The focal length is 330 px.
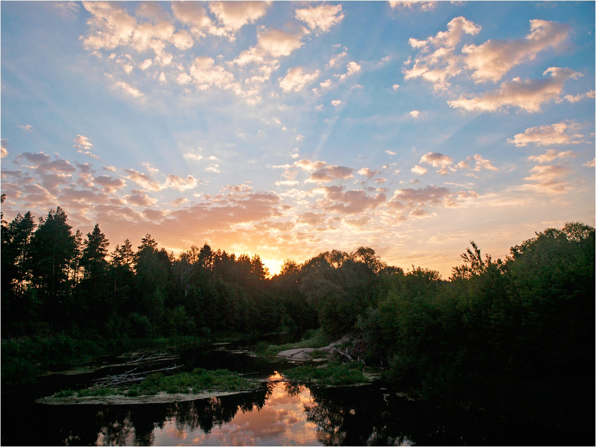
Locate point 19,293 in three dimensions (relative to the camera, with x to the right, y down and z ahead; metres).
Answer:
(-29.89, 7.50, 34.97)

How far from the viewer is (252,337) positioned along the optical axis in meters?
68.9

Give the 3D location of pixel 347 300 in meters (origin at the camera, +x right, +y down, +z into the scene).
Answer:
(5.99, 9.26, 39.41)

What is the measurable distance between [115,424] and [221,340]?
166 feet

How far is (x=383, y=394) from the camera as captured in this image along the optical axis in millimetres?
18797

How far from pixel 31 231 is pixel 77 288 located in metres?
9.38

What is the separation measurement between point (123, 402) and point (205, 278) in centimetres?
6443

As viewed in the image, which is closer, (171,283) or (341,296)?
(341,296)

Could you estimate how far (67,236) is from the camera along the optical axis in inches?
1813

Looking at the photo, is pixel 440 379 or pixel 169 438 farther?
pixel 440 379

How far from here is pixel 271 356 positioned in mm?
37969

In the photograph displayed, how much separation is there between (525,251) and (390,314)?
14569mm

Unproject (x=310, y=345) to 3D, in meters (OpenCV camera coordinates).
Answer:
(1.67, 15.96, 42.53)

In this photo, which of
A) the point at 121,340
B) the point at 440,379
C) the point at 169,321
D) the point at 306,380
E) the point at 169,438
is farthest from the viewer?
the point at 169,321

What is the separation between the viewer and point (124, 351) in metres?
41.1

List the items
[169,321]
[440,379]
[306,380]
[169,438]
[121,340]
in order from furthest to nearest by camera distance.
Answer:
[169,321]
[121,340]
[306,380]
[440,379]
[169,438]

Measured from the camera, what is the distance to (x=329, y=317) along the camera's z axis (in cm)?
4062

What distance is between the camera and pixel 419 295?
22734 mm

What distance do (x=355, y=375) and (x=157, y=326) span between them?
4321 cm

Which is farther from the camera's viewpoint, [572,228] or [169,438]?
[572,228]

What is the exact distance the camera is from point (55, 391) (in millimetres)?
19500

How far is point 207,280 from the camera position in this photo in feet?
259

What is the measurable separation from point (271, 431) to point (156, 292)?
50746 millimetres
